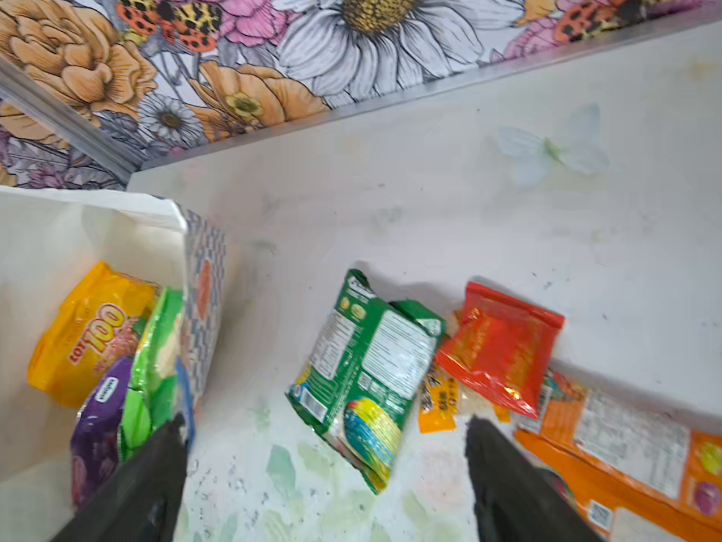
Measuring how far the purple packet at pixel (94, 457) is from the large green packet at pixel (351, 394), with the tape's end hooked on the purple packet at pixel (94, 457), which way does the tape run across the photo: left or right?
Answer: right
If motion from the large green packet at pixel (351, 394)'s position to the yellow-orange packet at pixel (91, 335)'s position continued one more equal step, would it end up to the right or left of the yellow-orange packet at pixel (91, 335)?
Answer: left
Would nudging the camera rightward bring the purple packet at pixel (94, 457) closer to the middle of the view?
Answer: no
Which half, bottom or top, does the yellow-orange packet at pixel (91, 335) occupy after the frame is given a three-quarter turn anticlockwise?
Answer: top
